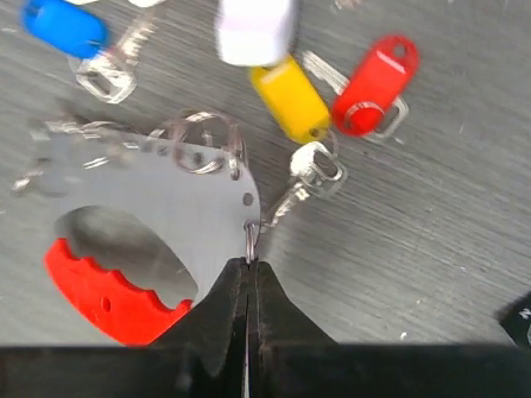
Depth-wise, which is further back, the blue-tagged key seen at column 54, row 19 or the glossy red wavy-edged grip seen at column 127, row 313? Return JSON.

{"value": "blue-tagged key"}

The blue-tagged key seen at column 54, row 19: how wide, in cm? Return JSON.

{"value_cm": 2.2}

Estimate depth: the yellow-tagged key seen at column 283, row 87. I need it in cm. Return JSON.

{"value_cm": 21.1}

